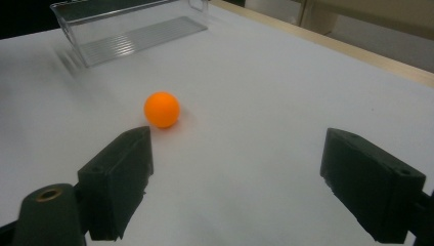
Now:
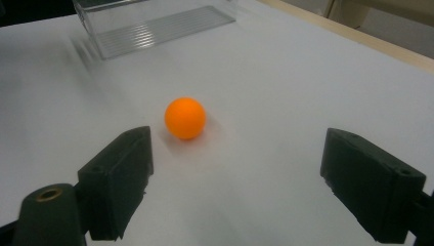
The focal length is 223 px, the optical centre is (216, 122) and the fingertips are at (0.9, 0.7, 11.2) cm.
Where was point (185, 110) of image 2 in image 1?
[162, 103]
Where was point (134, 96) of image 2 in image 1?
[118, 96]
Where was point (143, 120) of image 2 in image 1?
[128, 116]
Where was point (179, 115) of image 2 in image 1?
[157, 107]
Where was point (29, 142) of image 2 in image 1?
[25, 141]
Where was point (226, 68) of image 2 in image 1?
[200, 69]
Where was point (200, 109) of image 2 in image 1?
[175, 101]
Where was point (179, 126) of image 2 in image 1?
[157, 117]
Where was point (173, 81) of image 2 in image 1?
[152, 82]
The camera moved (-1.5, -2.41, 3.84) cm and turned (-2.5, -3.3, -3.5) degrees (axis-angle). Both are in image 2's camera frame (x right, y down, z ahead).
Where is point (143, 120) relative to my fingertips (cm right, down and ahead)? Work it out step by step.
Same point in image 1: (128, 116)
Lens distortion: small
With the camera's turn undone = (128, 116) rotated by (2.5, 3.3, 3.5) degrees = (143, 102)
Shift in y = 102 − 120 = -18 px
Pixels from centre = 102 − 122 = -20 px
Depth = (focal length × move down − pixels from centre × move ahead) ÷ shift = (223 × (-2.41) − (-20) × 3.84) ÷ (-18) = (-537.43 − (-76.8)) ÷ (-18) = -460.63 ÷ (-18) = 25.6 cm
Right of the camera = (x − centre x) × depth ÷ focal length = (143 − 216) × 25.6 ÷ 223 = -8.4 cm
Down from the camera = (y − centre y) × depth ÷ focal length = (120 − 122) × 25.6 ÷ 223 = -0.2 cm
Offset = (right, down, depth) − fingertips = (-8.4, -0.2, 25.6) − (0.9, 0.7, 11.2) = (-9.3, -0.9, 14.4) cm
Between the fingers? no
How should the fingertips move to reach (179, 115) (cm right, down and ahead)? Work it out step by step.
Same point in image 1: (157, 107)
Lens distortion: small
With the camera's turn undone = (157, 107) rotated by (2.5, 3.3, 3.5) degrees = (172, 94)
Shift in y = 94 − 115 = -21 px
Pixels from centre = 94 − 122 = -28 px
Depth = (focal length × move down − pixels from centre × move ahead) ÷ shift = (223 × (-2.41) − (-28) × 3.84) ÷ (-21) = (-537.43 − (-107.52)) ÷ (-21) = -429.91 ÷ (-21) = 20.5 cm
Right of the camera = (x − centre x) × depth ÷ focal length = (179 − 216) × 20.5 ÷ 223 = -3.4 cm
Down from the camera = (y − centre y) × depth ÷ focal length = (115 − 122) × 20.5 ÷ 223 = -0.6 cm
Offset = (right, down, depth) − fingertips = (-3.4, -0.6, 20.5) − (0.9, 0.7, 11.2) = (-4.3, -1.3, 9.3) cm
Between the fingers? no
